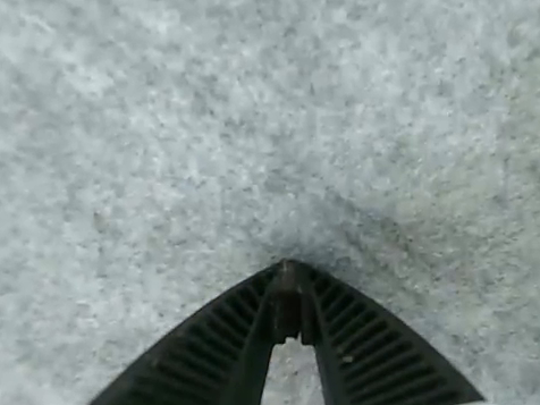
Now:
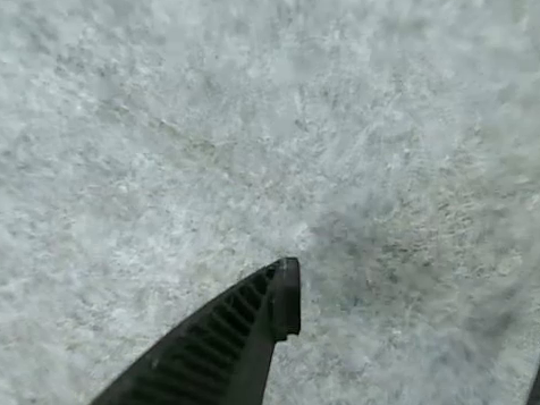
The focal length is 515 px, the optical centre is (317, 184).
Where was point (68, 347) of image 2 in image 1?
out of view
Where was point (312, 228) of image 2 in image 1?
[497, 313]
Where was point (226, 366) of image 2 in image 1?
on the gripper
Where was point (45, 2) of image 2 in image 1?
[218, 61]
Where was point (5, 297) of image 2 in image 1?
hidden
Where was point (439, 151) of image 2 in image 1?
out of view
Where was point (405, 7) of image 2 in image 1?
out of view
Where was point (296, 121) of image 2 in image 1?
[494, 197]
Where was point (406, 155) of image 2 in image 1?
out of view
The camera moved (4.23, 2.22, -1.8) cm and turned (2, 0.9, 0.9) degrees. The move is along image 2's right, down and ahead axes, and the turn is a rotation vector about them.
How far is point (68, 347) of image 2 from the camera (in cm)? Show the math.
In image 1: out of view, so can't triangulate
Depth ≈ 14.8 cm
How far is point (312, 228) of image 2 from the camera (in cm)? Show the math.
In image 1: (497, 313)
Lens distortion: small
With the camera's turn undone = (497, 313) rotated by (-2, -0.9, -0.9) degrees = (492, 329)
Shift in x = 492 − 312 = 180 px
Pixels from centre = 492 − 317 = 175 px
Depth = (focal length × move right − pixels from centre × move ahead) / shift = (515 × 4.23 − 175 × (-1.8)) / 180 = (2178.45 − (-315)) / 180 = 2493.45 / 180 = 13.9 cm
